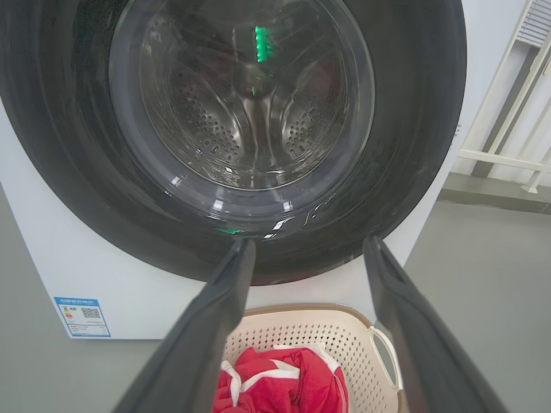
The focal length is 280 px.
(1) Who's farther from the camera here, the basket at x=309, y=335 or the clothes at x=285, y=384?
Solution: the basket
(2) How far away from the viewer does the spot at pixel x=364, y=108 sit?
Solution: 330 millimeters
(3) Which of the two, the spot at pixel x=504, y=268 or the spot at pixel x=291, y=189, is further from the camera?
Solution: the spot at pixel x=504, y=268
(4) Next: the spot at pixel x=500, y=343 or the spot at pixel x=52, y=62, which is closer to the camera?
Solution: the spot at pixel x=52, y=62
